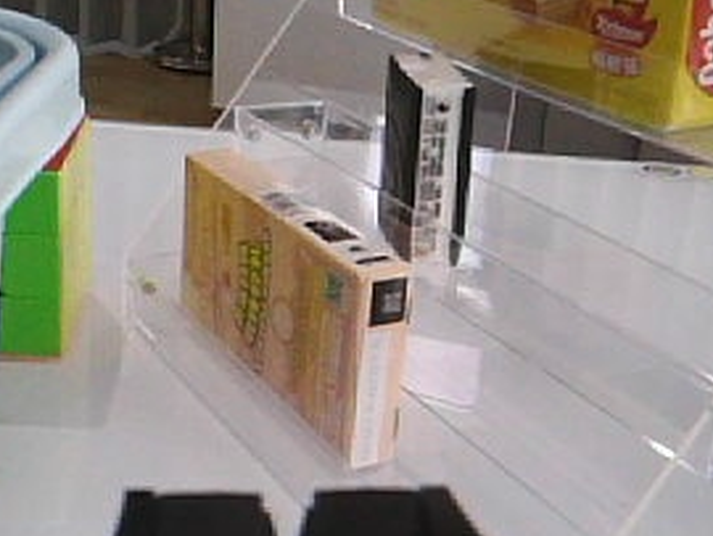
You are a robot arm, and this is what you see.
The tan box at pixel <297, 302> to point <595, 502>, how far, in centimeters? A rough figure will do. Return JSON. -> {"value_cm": 14}
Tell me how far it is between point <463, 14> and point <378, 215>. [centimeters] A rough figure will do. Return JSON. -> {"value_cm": 9}
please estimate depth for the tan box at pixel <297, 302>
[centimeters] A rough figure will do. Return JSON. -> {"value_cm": 52}
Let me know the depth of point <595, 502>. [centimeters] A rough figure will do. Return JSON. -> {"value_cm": 51}
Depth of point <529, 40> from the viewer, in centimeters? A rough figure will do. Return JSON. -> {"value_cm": 51}
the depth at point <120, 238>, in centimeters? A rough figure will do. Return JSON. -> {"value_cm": 71}
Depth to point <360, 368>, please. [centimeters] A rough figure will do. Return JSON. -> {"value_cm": 49}
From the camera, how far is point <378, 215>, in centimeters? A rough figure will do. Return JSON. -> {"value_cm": 53}
